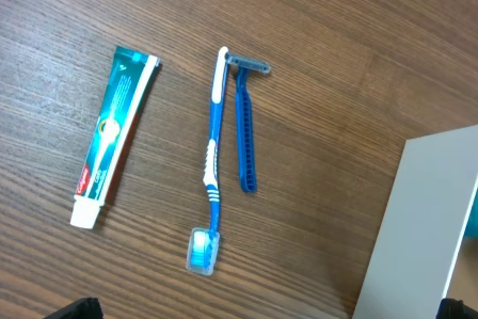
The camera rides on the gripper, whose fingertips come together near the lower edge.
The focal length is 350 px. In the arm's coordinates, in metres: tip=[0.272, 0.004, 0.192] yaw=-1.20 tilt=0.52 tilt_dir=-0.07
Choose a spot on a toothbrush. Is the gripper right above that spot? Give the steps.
Toothbrush: pixel (204, 239)
Where the gripper would land: (213, 236)
Gap right in the image ≈ -0.007 m
Gap up in the image ≈ -0.002 m
Image right, in the arm's axes = (cos(yaw), sin(yaw)) = (cos(-1.20), sin(-1.20)) = (0.362, -0.932)
Image up, in the arm's axes = (-sin(yaw), cos(yaw)) = (0.932, 0.362)
Move = gap right × image right + gap up × image up = -0.007 × (0.362, -0.932) + (-0.002) × (0.932, 0.362) = (-0.004, 0.006) m
Target = tip + move = (0.272, 0.004) + (-0.004, 0.006) = (0.268, 0.010) m
Distance to move = √((-0.004)² + 0.006²) = 0.007 m
Lined up (within 0.02 m)? 0.007 < 0.02, so yes
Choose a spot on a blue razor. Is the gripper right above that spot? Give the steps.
Blue razor: pixel (250, 64)
Where the gripper would land: (213, 236)
Gap right in the image ≈ 0.029 m
Gap up in the image ≈ 0.144 m
Image right, in the arm's axes = (cos(yaw), sin(yaw)) = (cos(-1.20), sin(-1.20)) = (0.362, -0.932)
Image up, in the arm's axes = (-sin(yaw), cos(yaw)) = (0.932, 0.362)
Move = gap right × image right + gap up × image up = 0.029 × (0.362, -0.932) + 0.144 × (0.932, 0.362) = (0.145, 0.025) m
Target = tip + move = (0.272, 0.004) + (0.145, 0.025) = (0.417, 0.029) m
Distance to move = √(0.145² + 0.025²) = 0.147 m
Lined up (within 0.02 m)? 0.147 ≥ 0.02, so no
